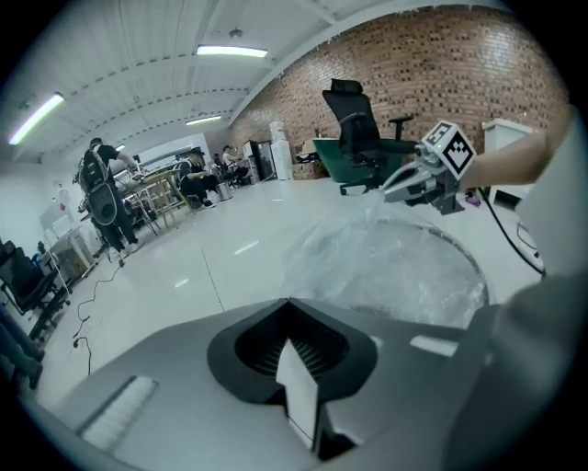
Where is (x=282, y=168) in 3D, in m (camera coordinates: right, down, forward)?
(-0.159, -1.431, 2.876)

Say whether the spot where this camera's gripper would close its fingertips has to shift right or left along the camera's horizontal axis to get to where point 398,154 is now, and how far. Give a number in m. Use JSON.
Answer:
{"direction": "right", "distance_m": 0.692}

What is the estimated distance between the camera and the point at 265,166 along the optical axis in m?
3.481

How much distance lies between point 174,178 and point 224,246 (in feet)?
7.689

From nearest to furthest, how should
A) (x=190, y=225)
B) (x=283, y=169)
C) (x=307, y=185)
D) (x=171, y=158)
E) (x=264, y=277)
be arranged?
(x=264, y=277)
(x=190, y=225)
(x=307, y=185)
(x=283, y=169)
(x=171, y=158)

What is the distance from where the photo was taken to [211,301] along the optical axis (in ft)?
1.528

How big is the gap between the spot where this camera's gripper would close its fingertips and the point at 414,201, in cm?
32.3

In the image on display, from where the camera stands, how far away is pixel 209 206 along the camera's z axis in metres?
2.091

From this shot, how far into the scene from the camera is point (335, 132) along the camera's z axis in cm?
198.3

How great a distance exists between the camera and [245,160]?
3.840 metres

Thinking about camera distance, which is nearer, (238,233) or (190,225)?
(238,233)

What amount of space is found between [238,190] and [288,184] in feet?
4.638

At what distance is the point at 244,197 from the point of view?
2193 millimetres

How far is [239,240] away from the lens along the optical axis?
2.839 ft

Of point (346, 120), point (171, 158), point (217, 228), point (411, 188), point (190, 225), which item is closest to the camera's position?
point (411, 188)

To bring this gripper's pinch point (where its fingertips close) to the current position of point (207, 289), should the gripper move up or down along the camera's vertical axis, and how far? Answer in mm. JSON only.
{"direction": "down", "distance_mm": 186}

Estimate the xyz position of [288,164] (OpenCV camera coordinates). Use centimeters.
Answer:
(-3.8, -152.5, 284.1)

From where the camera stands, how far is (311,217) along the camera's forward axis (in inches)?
37.81

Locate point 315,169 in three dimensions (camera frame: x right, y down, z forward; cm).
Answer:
(45.1, -112.7, 228.1)

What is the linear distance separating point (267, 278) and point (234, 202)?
1730 mm

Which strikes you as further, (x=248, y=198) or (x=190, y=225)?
(x=248, y=198)

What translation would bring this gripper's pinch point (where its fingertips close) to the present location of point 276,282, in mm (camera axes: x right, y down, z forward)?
(-60, 131, 396)

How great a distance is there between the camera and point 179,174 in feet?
6.589

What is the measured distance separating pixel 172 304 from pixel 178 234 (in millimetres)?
1131

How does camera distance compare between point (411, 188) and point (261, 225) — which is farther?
point (261, 225)

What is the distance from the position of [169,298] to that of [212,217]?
3.950 feet

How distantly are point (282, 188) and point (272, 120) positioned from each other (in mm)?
2200
